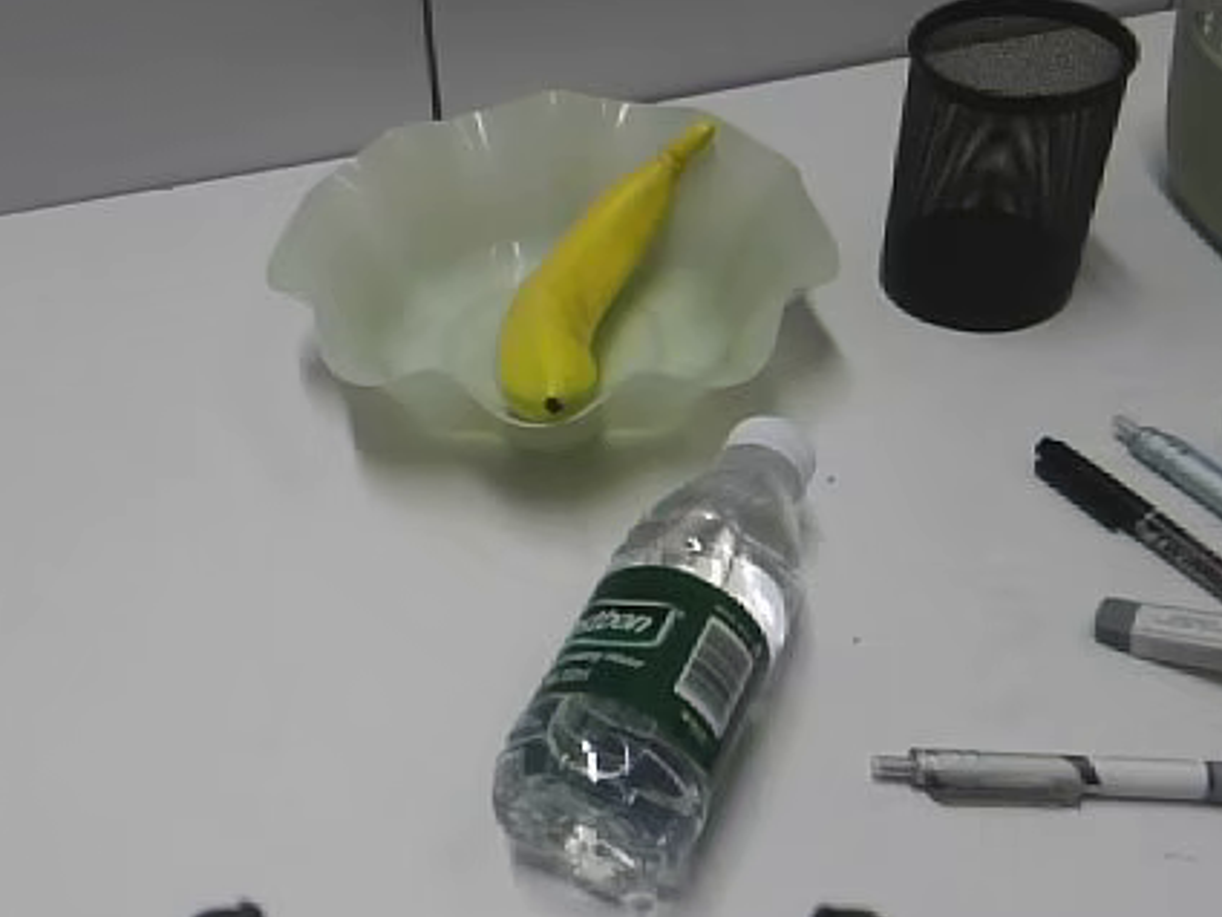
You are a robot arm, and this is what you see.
- To drag the white-and-grey click pen at column 952, row 774 away from the banana at column 557, row 312, should I pull it rightward in the picture?
- Yes
- Suppose a haze effect is added that grows stronger toward the bottom of the picture; which of the black pen at column 1119, row 508 or the white-and-grey click pen at column 952, row 774 looks hazier?
- The white-and-grey click pen
- Looking from the camera, where would a wedge on the bottle at column 606, row 765 stop it from drifting sideways into the black pen at column 1119, row 508, left or right?
- Right
- Which image half, left or right, should the arm drop a lid in so it is on the other side from the black pen at column 1119, row 508?
- Left
- To push the white-and-grey click pen at column 952, row 774 aside, should the gripper travel along the right or left part of the frame?
- Right
